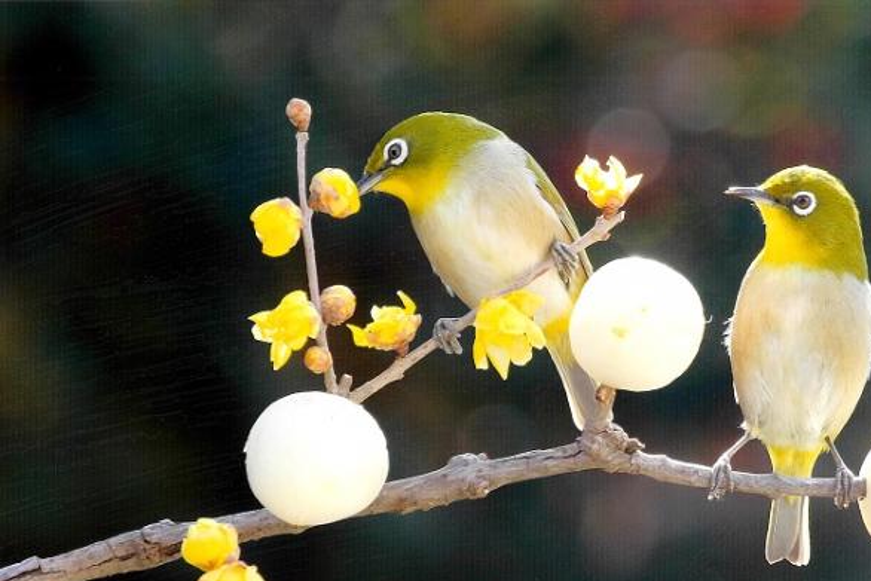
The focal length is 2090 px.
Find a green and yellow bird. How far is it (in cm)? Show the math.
Pixel: (800, 339)
Edges: (785, 559), (812, 170)
Size in the image = √((812 − 785)² + (559 − 170)²) = 390 px
True size ≈ 11.5 cm
Distance from the camera = focal length × true size ÷ size in the image = 2090 × 11.5 ÷ 390 = 61.6 cm
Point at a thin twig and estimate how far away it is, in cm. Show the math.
Pixel: (470, 315)
Edges: (351, 398), (625, 214)
Size in the image = √((625 − 351)² + (398 − 214)²) = 330 px
True size ≈ 8.0 cm
Distance from the camera = focal length × true size ÷ size in the image = 2090 × 8.0 ÷ 330 = 50.7 cm
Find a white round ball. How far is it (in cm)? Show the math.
Pixel: (315, 458)
Edges: (245, 458), (388, 459)
Size in the image = √((388 − 245)² + (459 − 458)²) = 143 px
True size ≈ 3.3 cm
Distance from the camera = focal length × true size ÷ size in the image = 2090 × 3.3 ÷ 143 = 48.2 cm
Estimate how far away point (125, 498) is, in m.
0.679
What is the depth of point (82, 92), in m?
0.693
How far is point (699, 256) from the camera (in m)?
0.709
